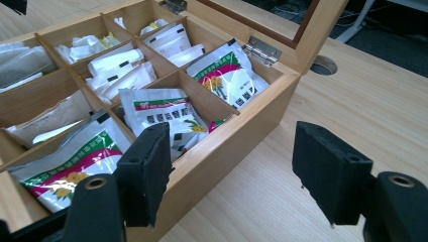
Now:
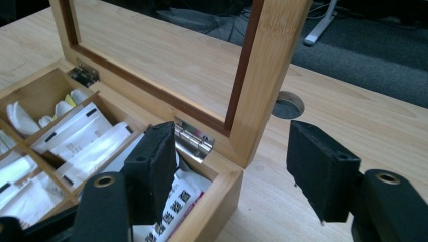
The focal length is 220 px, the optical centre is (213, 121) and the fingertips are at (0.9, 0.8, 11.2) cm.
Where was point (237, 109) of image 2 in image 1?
[306, 29]
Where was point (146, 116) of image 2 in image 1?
[226, 36]
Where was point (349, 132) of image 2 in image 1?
[374, 91]
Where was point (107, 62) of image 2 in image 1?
out of view
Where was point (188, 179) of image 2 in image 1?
[255, 80]
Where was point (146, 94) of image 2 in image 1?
[229, 18]
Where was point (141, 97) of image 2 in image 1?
[223, 22]
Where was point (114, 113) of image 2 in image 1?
[194, 36]
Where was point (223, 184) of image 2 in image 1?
[287, 79]
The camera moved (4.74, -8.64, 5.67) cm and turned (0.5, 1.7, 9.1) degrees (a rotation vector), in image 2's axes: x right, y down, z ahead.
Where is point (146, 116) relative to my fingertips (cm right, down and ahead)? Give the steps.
Match in image 1: (226, 36)
Lens distortion: small
With the camera's turn undone = (226, 36) rotated by (-0.5, -1.7, -9.1) degrees = (206, 38)
Disparity in y = 38 - 116 = -78 px
Pixels from centre = 38 - 121 = -83 px
Depth = (focal length * move down - pixels from centre * move ahead) / disparity = (220 * (-8.64) - (-83) * 5.67) / (-78) = (-1900.8 - (-470.61)) / (-78) = -1430.19 / (-78) = 18.3 cm
Right of the camera = (x - centre x) * depth / focal length = (146 - 213) * 18.3 / 220 = -5.6 cm
Down from the camera = (y - centre y) * depth / focal length = (116 - 121) * 18.3 / 220 = -0.4 cm
Offset = (right, down, depth) - fingertips = (-5.6, -0.4, 18.3) - (0.9, 0.8, 11.2) = (-6.5, -1.2, 7.1) cm
Between the fingers? no
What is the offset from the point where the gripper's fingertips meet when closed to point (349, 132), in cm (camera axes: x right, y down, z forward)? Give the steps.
Match in image 1: (374, 91)
Lens distortion: small
With the camera's turn undone = (374, 91) rotated by (-0.5, -1.7, -9.1) degrees = (358, 70)
Disparity in y = 70 - 132 = -62 px
Pixels from centre = 70 - 121 = -51 px
Depth = (focal length * move down - pixels from centre * move ahead) / disparity = (220 * (-8.64) - (-51) * 5.67) / (-62) = (-1900.8 - (-289.17)) / (-62) = -1611.63 / (-62) = 26.0 cm
Right of the camera ≈ 16.3 cm
Down from the camera ≈ 1.3 cm
Offset = (right, down, depth) - fingertips = (16.3, 1.3, 26.0) - (0.9, 0.8, 11.2) = (15.4, 0.5, 14.8) cm
Between the fingers? no
